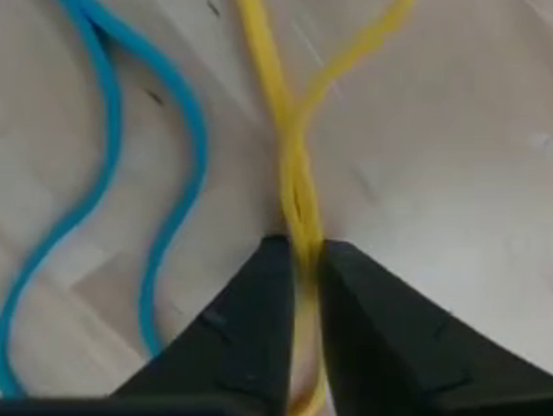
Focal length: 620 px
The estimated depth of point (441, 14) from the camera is 9.0 centimetres.
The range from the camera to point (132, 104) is 9.4 centimetres.
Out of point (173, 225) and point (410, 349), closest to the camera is point (410, 349).
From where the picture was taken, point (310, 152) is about 9.9 centimetres away.
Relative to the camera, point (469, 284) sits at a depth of 11.1 centimetres.
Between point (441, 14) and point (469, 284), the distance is 4.8 centimetres.
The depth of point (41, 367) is 11.6 centimetres.
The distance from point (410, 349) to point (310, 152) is 3.8 centimetres.
